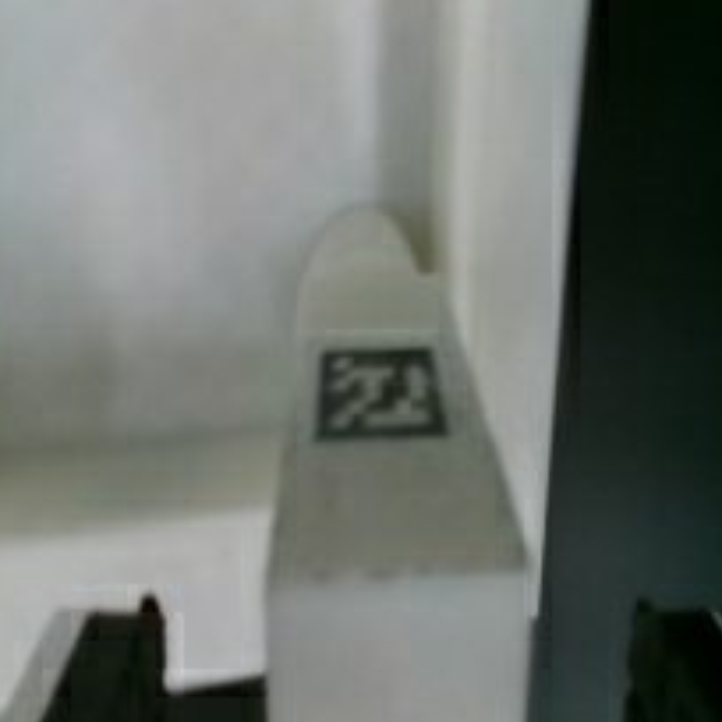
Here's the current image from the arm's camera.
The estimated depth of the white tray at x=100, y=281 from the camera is 15 cm.
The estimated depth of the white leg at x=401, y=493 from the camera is 8 cm.
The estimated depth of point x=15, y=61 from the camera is 13 cm.
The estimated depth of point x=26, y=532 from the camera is 13 cm.
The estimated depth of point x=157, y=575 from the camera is 14 cm.
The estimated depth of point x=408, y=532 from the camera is 7 cm.
